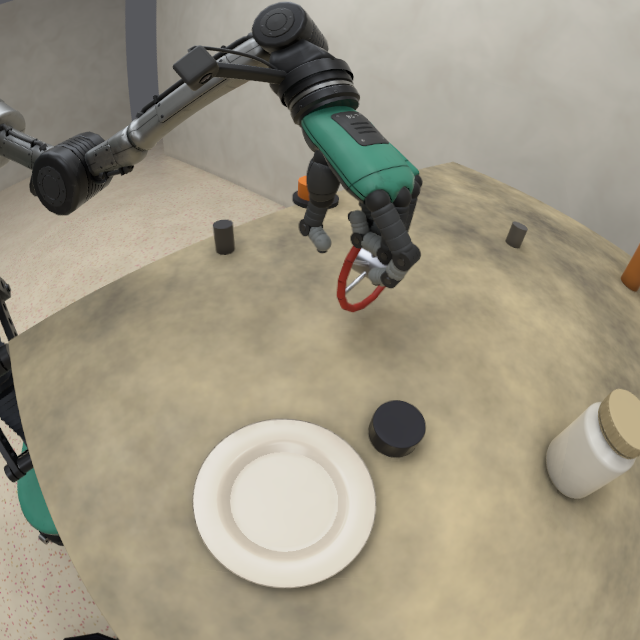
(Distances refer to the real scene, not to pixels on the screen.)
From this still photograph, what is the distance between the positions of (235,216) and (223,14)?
6.424 feet

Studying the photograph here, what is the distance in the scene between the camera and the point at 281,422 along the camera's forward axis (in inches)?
12.03

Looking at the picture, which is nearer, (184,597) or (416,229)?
(184,597)

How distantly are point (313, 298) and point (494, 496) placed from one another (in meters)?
0.34

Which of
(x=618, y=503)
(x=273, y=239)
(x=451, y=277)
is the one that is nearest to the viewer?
(x=618, y=503)

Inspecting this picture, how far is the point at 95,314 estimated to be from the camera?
0.40 metres

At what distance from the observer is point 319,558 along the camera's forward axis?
215 mm

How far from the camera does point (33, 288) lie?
67.67 inches

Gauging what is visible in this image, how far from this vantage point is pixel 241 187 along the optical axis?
2.96m

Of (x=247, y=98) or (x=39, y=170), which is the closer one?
(x=39, y=170)

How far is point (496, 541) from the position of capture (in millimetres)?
230

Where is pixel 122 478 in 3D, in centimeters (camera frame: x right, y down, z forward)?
(-19.0, 15.3, 25.2)

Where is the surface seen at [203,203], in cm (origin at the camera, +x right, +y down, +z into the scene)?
(-103.3, -103.3, 266.6)

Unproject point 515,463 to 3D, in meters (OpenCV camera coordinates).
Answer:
(0.213, 0.156, 0.291)

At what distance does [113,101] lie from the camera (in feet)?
13.74

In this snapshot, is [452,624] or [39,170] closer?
[452,624]

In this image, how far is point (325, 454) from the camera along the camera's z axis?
0.29m

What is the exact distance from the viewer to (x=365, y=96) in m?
1.64

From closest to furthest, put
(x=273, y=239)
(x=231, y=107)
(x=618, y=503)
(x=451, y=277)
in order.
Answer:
(x=618, y=503) < (x=451, y=277) < (x=273, y=239) < (x=231, y=107)

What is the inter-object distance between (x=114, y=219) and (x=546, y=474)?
3.18 meters

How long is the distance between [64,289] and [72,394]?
2.03m

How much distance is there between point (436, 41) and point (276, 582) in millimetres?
1991

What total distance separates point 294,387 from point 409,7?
1.95 metres
